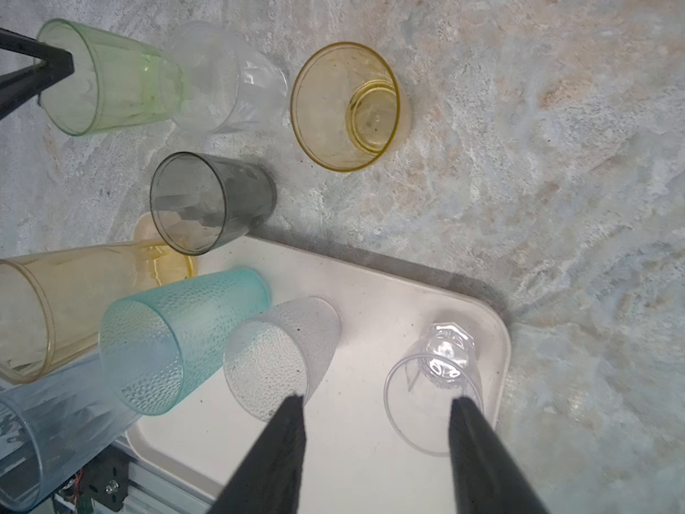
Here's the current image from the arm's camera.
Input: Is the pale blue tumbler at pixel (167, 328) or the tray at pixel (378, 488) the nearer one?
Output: the pale blue tumbler
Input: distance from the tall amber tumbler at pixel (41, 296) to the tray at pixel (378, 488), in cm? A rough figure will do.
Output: 31cm
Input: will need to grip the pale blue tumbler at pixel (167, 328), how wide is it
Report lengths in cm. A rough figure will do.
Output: 7cm
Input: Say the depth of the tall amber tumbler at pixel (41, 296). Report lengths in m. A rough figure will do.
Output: 0.25m
